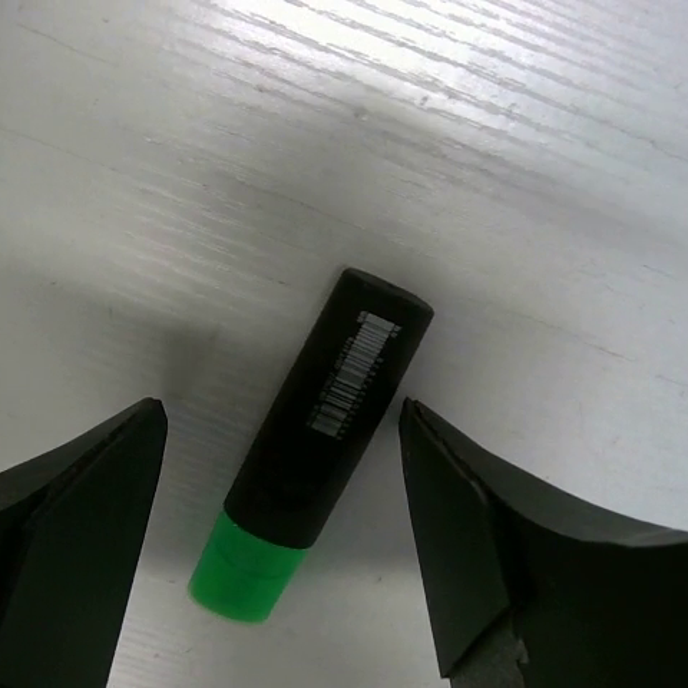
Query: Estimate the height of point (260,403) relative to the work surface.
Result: 0.0 inches
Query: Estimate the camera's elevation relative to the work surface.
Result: 5.3 inches
